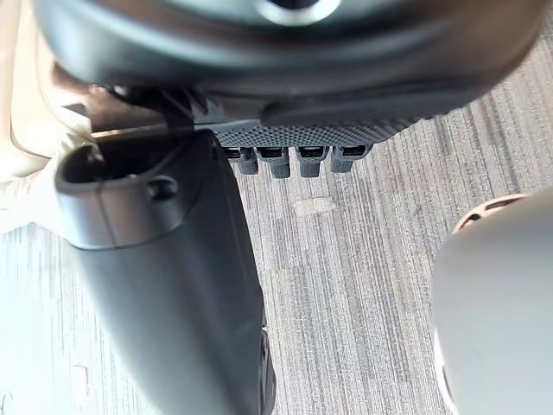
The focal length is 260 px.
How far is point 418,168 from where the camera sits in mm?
589

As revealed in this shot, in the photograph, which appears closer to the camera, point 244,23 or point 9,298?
point 244,23

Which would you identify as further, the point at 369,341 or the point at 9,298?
the point at 9,298

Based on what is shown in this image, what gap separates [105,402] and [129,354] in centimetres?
123.9

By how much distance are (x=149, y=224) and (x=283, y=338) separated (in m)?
0.742

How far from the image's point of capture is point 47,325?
1.066 metres

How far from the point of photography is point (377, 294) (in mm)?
608

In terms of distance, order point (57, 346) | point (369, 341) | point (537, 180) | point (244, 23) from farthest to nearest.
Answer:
point (57, 346), point (369, 341), point (537, 180), point (244, 23)

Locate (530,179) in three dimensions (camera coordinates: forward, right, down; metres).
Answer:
(0.502, 0.481, -0.062)

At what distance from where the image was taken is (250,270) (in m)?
0.071

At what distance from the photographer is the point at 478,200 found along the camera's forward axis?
536 mm

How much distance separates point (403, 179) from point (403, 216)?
0.086 metres

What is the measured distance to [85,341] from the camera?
0.966 m

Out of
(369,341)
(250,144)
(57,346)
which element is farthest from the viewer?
(57,346)

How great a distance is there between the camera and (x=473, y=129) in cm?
55.4

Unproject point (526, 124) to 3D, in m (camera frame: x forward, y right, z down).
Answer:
(0.513, 0.486, -0.174)

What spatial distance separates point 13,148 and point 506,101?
127.9cm

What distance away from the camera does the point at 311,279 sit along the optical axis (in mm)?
681

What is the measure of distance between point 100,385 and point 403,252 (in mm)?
1132

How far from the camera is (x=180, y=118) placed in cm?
5.0

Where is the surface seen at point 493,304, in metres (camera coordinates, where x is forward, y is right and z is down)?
(0.095, 0.077, 0.034)

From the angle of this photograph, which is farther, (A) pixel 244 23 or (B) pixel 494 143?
(B) pixel 494 143
